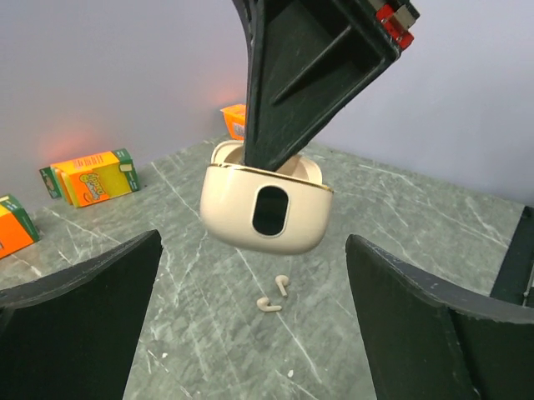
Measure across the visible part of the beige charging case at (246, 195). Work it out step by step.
Real size ≈ 5.2 cm
Endpoints: (202, 185), (328, 215)
Size in pixels = √((328 − 202)² + (215 − 185)²) = 130 px
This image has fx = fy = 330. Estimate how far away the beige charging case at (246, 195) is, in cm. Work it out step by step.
Distance from the camera = focal length × real size / size in pixels = 330 × 5.2 / 130 = 13.2 cm
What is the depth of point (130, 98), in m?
0.692
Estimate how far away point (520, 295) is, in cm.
41.8
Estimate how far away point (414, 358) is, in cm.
8.1
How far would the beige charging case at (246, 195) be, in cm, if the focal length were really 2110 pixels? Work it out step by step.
Distance from the camera = focal length × real size / size in pixels = 2110 × 5.2 / 130 = 84.4 cm
